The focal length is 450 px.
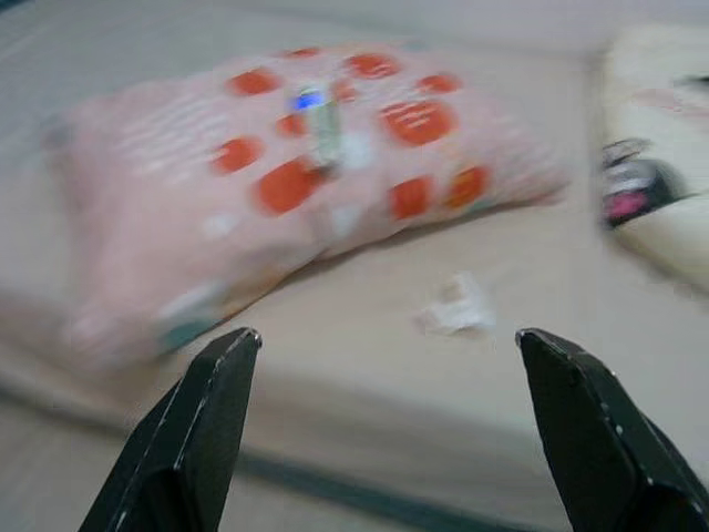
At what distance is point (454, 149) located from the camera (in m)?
0.535

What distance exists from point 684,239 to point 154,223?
59.5 cm

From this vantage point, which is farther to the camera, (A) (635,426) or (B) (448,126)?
(B) (448,126)

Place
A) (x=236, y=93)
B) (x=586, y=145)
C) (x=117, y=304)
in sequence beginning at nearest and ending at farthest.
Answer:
(x=117, y=304) < (x=236, y=93) < (x=586, y=145)

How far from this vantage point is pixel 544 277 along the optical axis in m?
0.558

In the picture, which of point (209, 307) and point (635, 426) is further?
point (209, 307)

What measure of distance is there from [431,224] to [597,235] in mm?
227

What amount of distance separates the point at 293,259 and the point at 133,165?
0.189 m

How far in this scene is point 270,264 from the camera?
47.0 cm

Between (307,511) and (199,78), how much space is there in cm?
68.4

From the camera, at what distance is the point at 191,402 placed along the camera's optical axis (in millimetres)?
77

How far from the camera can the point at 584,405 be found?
8.1 cm

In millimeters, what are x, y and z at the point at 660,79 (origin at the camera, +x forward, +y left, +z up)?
(821, -552, 339)

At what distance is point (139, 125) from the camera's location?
1.639 feet

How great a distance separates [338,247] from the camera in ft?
1.679

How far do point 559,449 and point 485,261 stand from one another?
49.9 cm

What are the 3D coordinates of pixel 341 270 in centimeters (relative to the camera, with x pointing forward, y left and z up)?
(55.0, 1.9, -0.6)

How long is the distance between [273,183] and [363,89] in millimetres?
188

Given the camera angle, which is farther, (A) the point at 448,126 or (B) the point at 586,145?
(B) the point at 586,145

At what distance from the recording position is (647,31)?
34.80 inches

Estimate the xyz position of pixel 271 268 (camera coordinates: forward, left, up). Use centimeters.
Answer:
(47.7, 8.9, -0.3)

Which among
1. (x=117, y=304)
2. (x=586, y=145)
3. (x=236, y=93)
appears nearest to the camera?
(x=117, y=304)

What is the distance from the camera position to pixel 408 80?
0.582 meters
